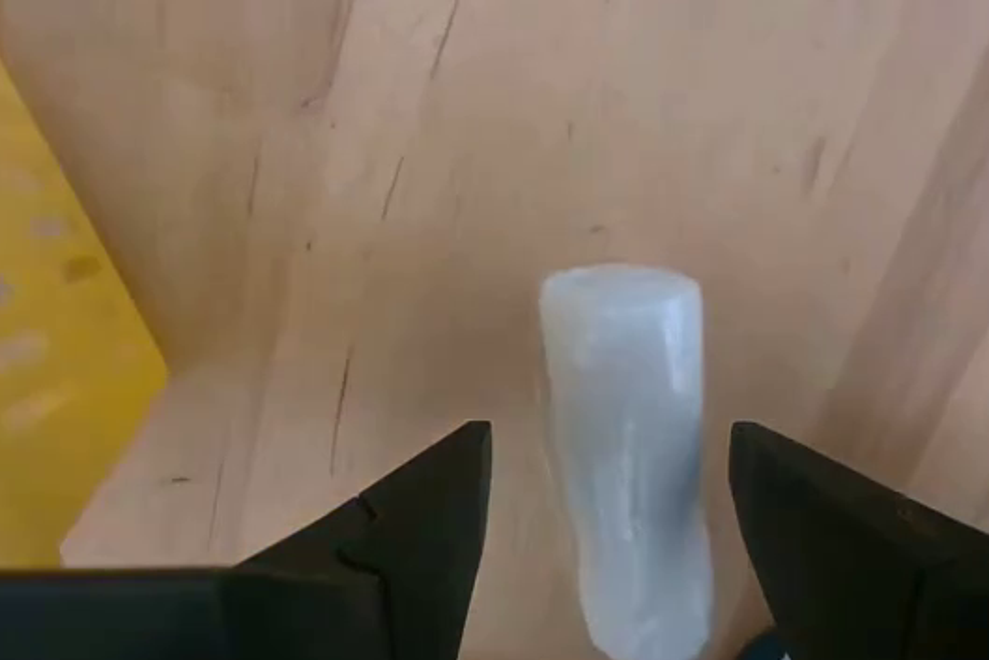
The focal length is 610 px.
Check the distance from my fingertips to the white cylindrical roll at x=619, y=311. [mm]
Distance is 28 mm.

